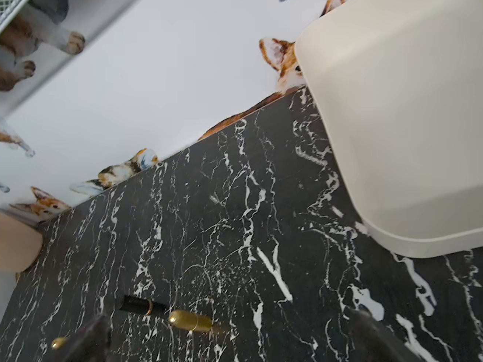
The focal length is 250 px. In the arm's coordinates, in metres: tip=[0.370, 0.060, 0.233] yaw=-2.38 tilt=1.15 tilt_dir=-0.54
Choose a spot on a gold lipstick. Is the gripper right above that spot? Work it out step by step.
Gold lipstick: pixel (189, 320)
Spot straight below the gripper: (346, 355)
Gap right in the picture ~ -0.164 m
Gap up in the picture ~ 0.034 m
Picture right, in the arm's axes = (cos(yaw), sin(yaw)) = (cos(-2.38), sin(-2.38)) = (-0.724, -0.690)
Picture up, in the arm's axes = (-sin(yaw), cos(yaw)) = (0.690, -0.724)
Move = gap right * picture right + gap up * picture up = -0.164 * (-0.724, -0.690) + 0.034 * (0.690, -0.724) = (0.142, 0.089) m
New position = tip + move = (0.370, 0.060) + (0.142, 0.089) = (0.512, 0.149) m
Distance to move = sqrt(0.142**2 + 0.089**2) = 0.168 m
Lined up (within 0.02 m)? 0.168 >= 0.02, so no
